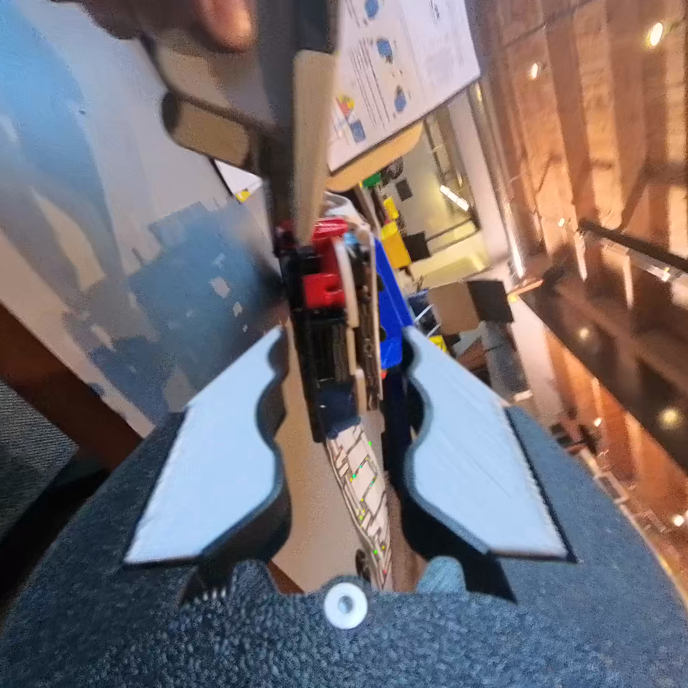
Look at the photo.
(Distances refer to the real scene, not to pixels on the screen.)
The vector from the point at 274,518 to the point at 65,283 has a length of 0.163 m.
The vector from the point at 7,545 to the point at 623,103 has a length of 5.428 m.
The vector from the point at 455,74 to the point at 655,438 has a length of 4.480 m.
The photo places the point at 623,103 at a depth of 3.862 m.
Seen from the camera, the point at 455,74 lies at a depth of 0.743 m.
